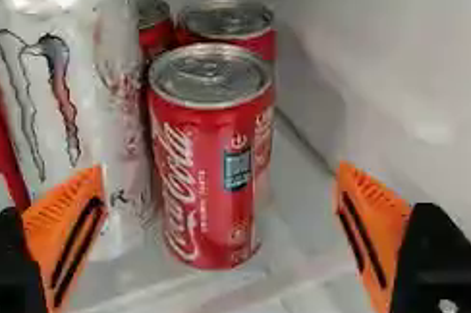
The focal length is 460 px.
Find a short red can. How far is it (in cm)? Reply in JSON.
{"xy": [211, 89], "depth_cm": 19.5}
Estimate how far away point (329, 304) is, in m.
0.33
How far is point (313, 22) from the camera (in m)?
0.28
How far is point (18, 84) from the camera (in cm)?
18.4
